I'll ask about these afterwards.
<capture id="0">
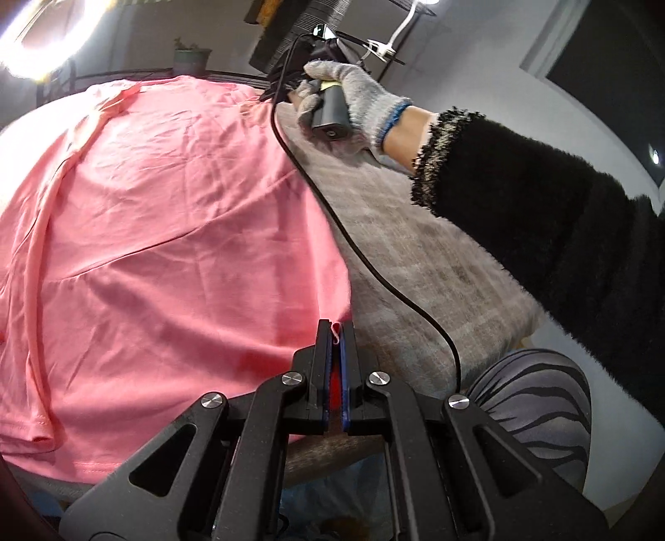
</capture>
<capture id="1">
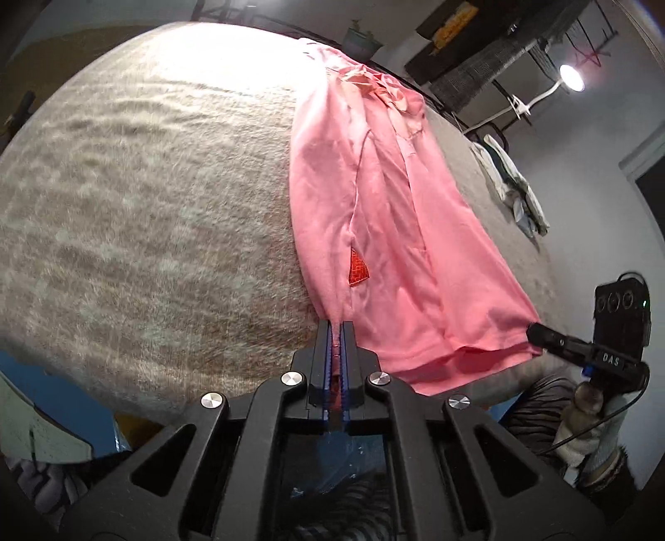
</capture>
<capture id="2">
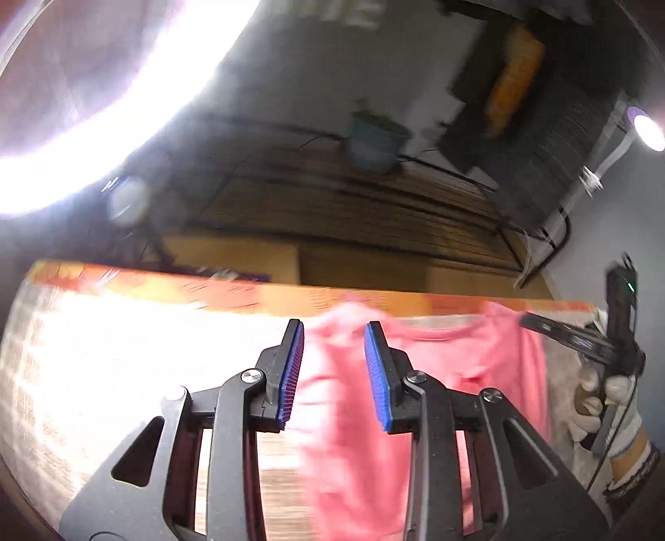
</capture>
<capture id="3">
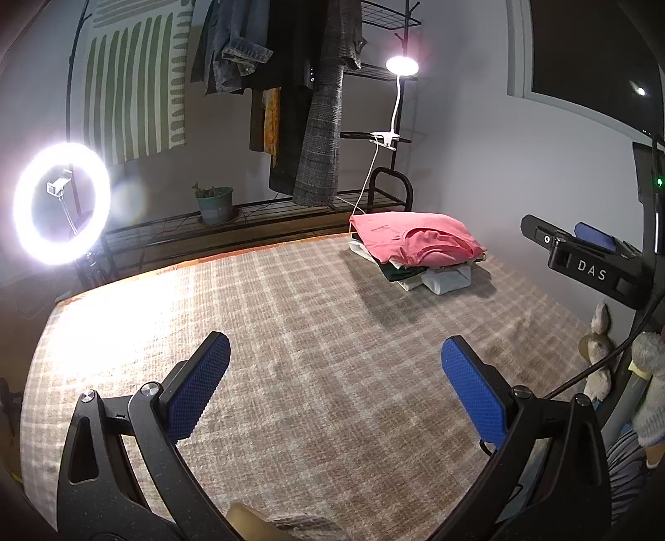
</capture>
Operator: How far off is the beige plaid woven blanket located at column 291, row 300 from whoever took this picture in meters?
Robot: 0.452
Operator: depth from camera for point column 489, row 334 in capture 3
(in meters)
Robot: 0.405
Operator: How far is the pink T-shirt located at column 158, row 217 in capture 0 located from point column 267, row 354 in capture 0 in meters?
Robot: 0.133
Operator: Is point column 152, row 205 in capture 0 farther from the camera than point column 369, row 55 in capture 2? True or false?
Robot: False.
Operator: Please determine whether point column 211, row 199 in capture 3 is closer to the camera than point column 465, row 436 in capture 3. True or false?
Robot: False.
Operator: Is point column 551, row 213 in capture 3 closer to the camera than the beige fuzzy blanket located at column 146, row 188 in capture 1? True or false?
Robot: False.
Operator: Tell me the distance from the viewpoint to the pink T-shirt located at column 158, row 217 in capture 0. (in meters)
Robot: 0.161
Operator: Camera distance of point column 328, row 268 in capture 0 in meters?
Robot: 0.172
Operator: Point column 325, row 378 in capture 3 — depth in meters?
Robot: 0.327
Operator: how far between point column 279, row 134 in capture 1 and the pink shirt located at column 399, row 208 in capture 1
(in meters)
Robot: 0.132
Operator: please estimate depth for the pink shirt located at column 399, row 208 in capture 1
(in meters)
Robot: 0.227
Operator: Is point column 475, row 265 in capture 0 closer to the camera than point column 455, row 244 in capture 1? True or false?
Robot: False.
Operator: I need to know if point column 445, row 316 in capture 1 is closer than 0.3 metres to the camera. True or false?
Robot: True.
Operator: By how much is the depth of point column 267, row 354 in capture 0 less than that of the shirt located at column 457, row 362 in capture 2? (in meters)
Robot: 0.064
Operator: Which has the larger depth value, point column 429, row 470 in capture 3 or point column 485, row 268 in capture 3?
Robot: point column 485, row 268 in capture 3
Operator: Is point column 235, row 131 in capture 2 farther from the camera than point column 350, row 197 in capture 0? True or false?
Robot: True.
